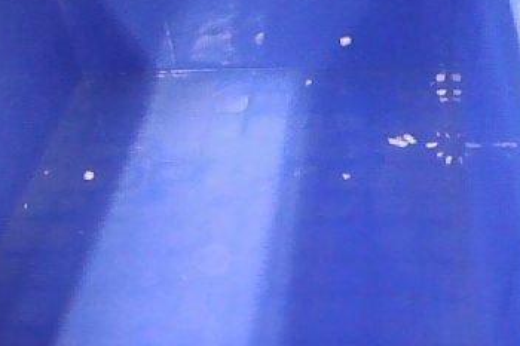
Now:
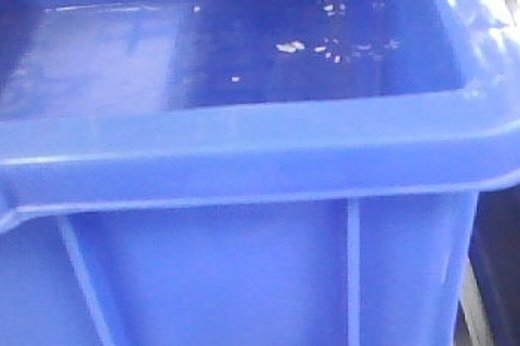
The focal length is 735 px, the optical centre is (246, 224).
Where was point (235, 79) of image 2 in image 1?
[346, 176]
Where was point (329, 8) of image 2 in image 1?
[441, 92]
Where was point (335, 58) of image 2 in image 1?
[446, 158]
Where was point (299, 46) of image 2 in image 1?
[410, 140]
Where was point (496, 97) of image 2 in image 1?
out of view
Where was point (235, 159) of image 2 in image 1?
out of view
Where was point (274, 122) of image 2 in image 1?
out of view
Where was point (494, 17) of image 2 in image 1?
out of view
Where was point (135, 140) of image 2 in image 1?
out of view
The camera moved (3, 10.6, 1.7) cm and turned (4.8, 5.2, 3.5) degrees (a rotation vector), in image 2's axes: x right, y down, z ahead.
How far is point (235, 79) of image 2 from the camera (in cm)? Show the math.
Same point in image 1: (346, 176)
Lens distortion: small
Without the rotation = (346, 176) rotated by (-4.8, -5.2, -3.5) degrees = (277, 234)
Shift in y = 234 - 79 = 155 px
Pixels from centre = 234 - 224 = 10 px
Depth = (focal length * move down - pixels from centre * move ahead) / shift = (735 * 10.6 - 10 * 1.7) / 155 = (7791 - 17) / 155 = 7774 / 155 = 50.2 cm
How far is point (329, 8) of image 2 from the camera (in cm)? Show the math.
Same point in image 1: (441, 92)
Lens distortion: small
Without the rotation = (441, 92) rotated by (-4.8, -5.2, -3.5) degrees = (363, 147)
Shift in y = 147 - 8 = 139 px
Pixels from centre = 147 - 224 = -77 px
Depth = (focal length * move down - pixels from centre * move ahead) / shift = (735 * 10.6 - (-77) * 1.7) / 139 = (7791 - (-130.9)) / 139 = 7921.9 / 139 = 57.0 cm
